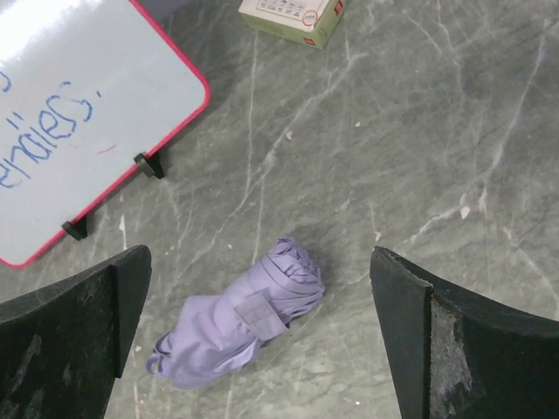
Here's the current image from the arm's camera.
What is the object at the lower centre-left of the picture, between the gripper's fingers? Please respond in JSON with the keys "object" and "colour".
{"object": "rolled or bundled piece of fabric", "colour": "light purple"}
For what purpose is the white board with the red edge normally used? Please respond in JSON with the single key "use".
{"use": "writing or drawing with erasable markers"}
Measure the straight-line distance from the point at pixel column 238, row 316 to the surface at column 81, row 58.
329 mm.
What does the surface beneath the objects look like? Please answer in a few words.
Grey, marble-patterned surface with pale veins
